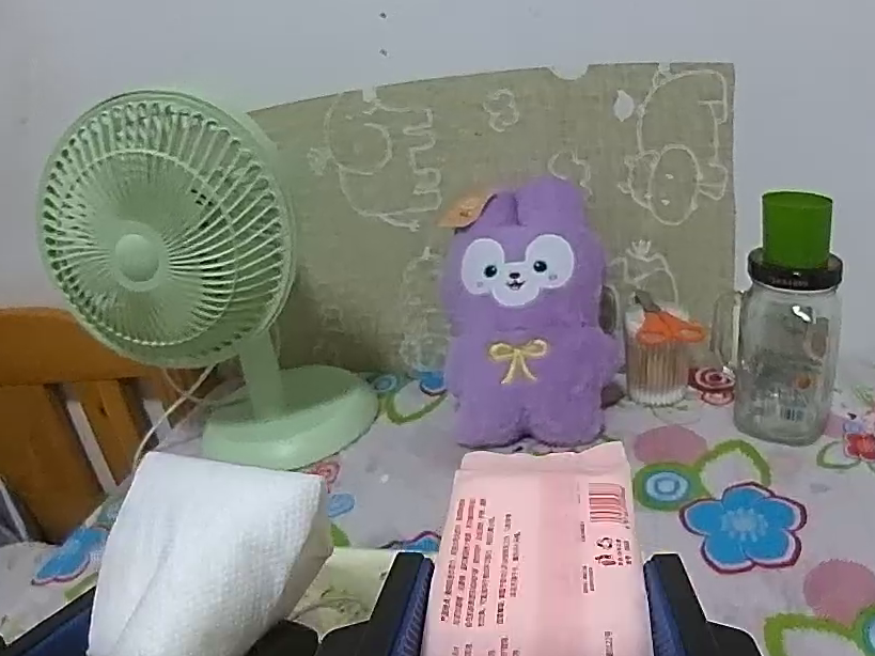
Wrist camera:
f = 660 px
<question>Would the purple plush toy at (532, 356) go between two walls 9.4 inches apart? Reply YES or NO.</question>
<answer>YES.</answer>
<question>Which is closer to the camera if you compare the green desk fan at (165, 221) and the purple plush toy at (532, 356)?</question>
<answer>green desk fan</answer>
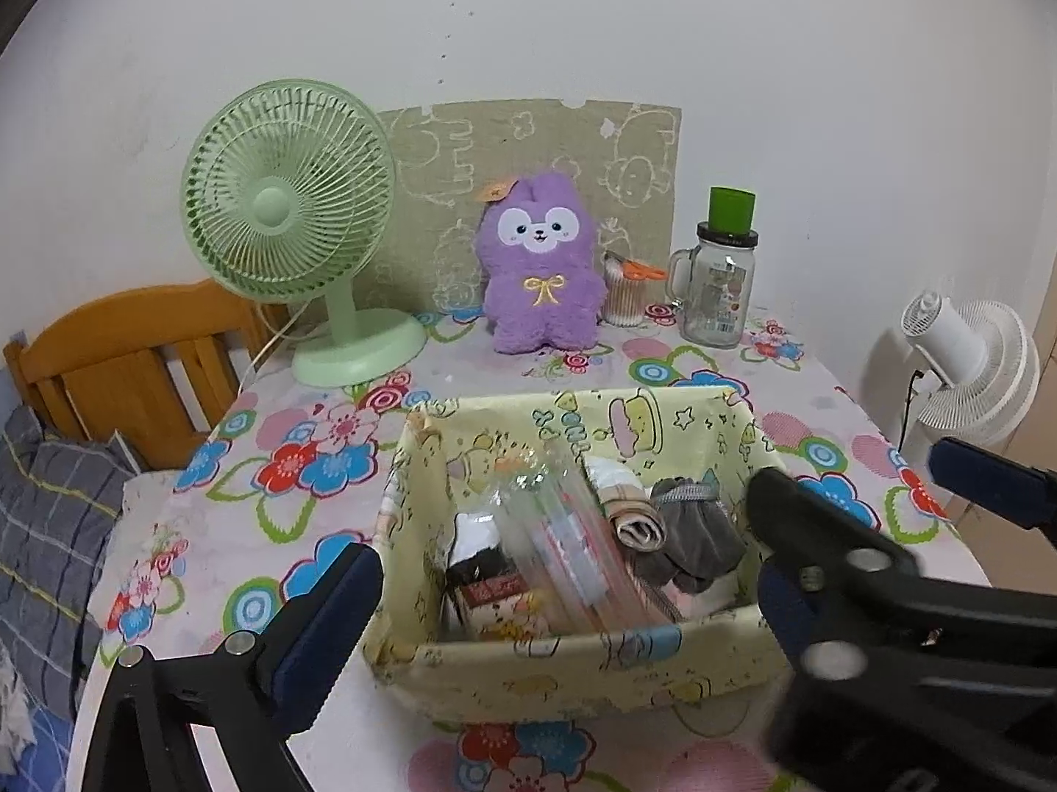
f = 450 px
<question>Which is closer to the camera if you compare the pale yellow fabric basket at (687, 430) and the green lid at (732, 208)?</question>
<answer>pale yellow fabric basket</answer>
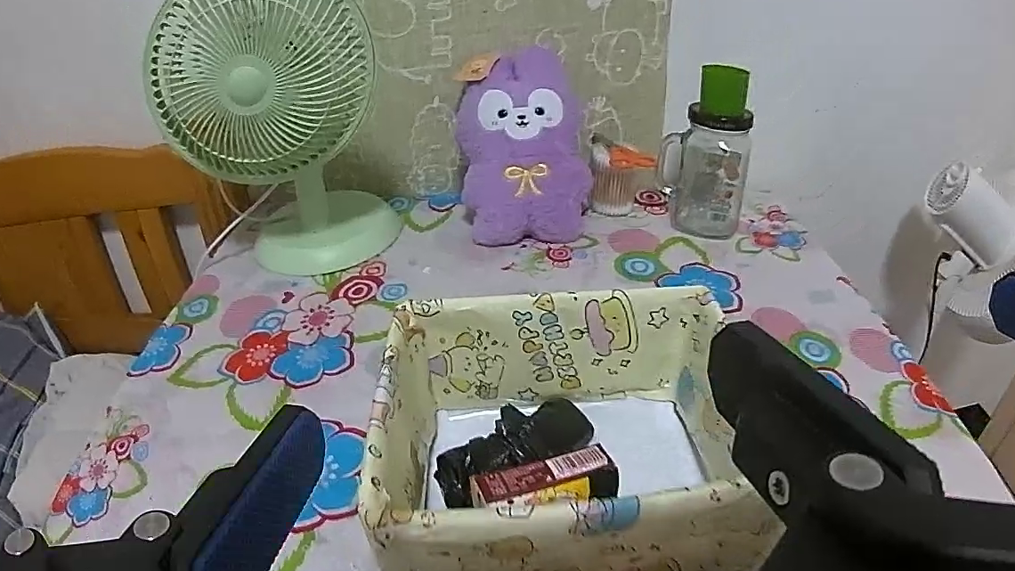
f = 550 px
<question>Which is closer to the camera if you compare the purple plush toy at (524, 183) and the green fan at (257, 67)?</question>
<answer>green fan</answer>
